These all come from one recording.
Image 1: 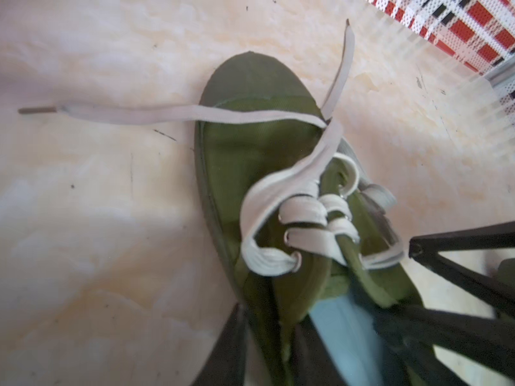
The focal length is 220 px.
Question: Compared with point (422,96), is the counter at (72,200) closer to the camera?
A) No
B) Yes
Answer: B)

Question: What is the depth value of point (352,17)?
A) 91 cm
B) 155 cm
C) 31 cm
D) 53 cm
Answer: C)

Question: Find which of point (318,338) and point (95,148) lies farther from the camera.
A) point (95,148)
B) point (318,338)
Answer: A)

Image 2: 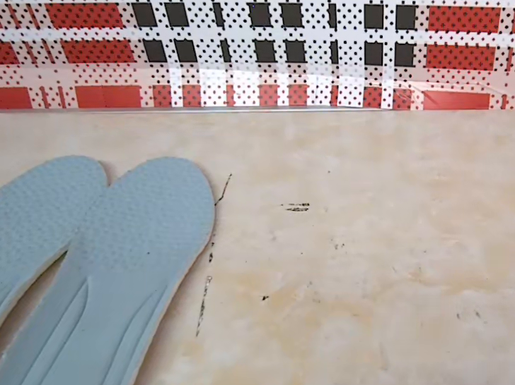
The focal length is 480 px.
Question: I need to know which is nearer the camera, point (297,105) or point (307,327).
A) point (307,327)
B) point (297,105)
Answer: A)

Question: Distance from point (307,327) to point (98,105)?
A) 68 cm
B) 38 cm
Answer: B)

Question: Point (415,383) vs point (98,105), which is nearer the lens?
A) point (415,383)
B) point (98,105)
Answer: A)

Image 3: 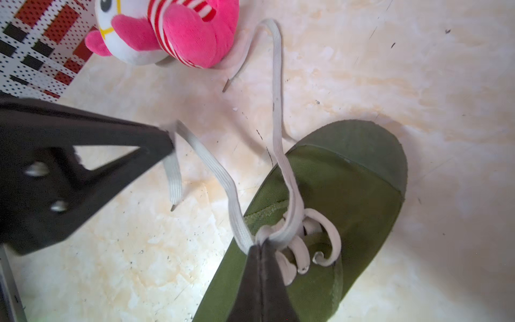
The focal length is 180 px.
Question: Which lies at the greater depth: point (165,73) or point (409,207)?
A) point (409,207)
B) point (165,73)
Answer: B)

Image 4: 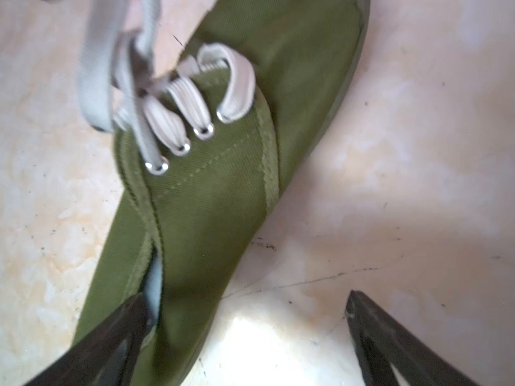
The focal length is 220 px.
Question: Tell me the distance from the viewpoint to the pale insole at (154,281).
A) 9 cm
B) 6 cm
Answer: A)

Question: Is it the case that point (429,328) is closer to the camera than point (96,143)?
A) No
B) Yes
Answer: B)

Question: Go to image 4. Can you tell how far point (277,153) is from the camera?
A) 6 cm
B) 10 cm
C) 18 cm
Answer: B)

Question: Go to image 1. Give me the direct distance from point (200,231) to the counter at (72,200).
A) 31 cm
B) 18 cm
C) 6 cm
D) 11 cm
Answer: C)

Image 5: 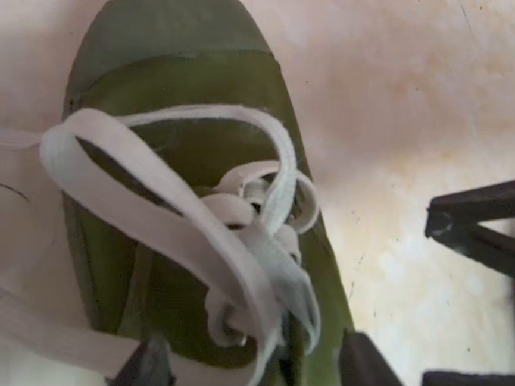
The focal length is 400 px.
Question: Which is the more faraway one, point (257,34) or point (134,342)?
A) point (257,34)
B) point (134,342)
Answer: A)

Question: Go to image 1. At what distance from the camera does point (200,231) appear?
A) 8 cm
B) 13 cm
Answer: B)

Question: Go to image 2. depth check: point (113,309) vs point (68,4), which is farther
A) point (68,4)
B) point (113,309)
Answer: A)

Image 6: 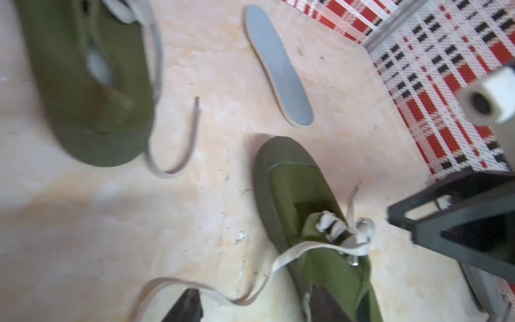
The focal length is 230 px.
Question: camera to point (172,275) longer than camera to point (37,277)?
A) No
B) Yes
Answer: B)

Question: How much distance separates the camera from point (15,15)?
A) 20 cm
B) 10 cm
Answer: A)

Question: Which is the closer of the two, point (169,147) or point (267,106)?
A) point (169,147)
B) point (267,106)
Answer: A)

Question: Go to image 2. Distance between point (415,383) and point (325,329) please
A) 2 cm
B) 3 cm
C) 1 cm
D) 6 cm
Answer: D)

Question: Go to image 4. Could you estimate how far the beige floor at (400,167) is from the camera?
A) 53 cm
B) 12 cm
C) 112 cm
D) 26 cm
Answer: B)

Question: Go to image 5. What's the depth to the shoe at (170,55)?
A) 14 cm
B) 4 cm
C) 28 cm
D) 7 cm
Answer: A)

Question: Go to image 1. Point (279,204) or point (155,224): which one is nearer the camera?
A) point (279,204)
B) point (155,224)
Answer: A)

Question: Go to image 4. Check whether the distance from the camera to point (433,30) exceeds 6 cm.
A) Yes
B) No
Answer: A)

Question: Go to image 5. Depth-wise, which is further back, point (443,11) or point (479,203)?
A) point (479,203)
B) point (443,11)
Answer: B)

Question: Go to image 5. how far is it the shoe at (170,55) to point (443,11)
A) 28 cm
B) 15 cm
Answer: A)

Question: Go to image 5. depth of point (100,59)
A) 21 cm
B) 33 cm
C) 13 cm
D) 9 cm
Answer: C)

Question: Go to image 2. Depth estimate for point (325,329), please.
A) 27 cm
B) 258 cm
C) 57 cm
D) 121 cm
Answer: A)

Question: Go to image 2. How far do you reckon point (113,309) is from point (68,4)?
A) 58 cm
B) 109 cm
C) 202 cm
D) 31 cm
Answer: D)

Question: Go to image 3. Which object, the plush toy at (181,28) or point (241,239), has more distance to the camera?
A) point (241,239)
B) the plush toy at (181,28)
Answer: B)

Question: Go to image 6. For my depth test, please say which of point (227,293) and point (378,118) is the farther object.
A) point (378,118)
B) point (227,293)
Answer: A)

